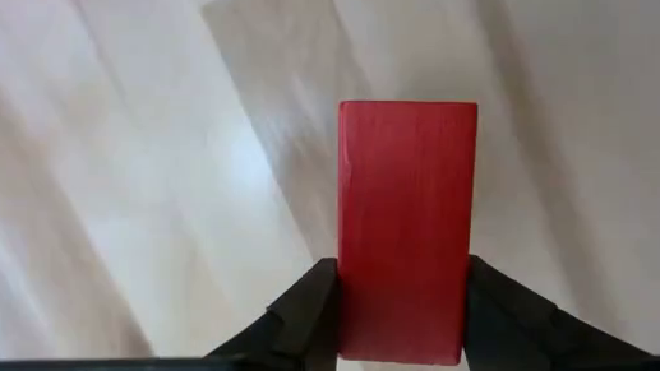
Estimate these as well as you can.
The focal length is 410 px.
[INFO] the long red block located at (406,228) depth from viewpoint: 9.3 centimetres
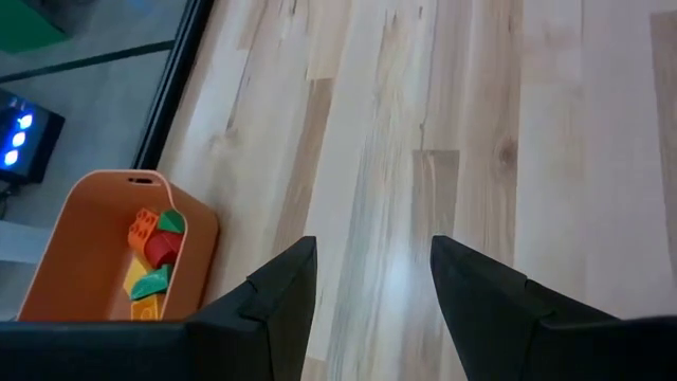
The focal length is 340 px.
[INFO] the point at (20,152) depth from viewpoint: 209.5 centimetres
